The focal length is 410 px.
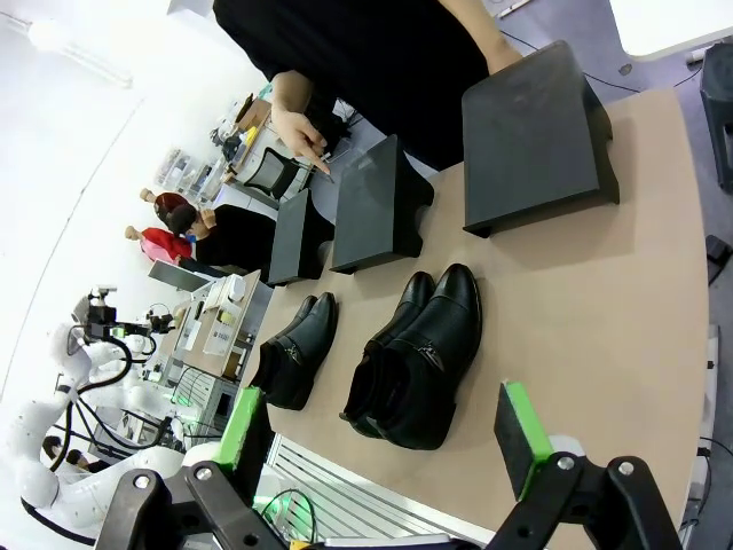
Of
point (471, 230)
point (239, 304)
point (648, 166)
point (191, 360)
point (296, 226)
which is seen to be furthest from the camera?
point (191, 360)

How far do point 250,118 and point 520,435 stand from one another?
5053 millimetres

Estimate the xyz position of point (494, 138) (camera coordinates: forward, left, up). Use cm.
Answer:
(56.0, -18.5, 21.1)

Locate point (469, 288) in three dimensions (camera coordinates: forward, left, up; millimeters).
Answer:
(579, -145, -7)

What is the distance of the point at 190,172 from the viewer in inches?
217.42

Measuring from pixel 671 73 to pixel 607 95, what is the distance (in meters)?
0.366

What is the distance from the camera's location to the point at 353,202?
2.854ft

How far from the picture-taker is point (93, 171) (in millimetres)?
4504

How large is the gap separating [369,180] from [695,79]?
1599 millimetres

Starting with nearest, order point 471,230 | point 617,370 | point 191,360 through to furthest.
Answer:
1. point 617,370
2. point 471,230
3. point 191,360

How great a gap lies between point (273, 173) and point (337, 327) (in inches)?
146.96

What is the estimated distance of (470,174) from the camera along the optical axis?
59.3 cm

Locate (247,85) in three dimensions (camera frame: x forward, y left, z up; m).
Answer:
(4.944, 1.595, 2.641)

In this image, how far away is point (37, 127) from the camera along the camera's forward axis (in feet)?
12.795

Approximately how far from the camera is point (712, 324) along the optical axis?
95.5 cm

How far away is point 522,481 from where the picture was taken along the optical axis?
0.104m

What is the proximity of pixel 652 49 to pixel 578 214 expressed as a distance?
30.8cm

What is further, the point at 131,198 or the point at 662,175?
the point at 131,198

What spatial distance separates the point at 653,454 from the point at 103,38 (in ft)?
19.801

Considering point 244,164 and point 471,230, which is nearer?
point 471,230

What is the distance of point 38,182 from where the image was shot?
3975 millimetres

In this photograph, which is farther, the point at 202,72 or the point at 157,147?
the point at 157,147

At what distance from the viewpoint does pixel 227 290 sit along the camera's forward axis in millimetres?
2328
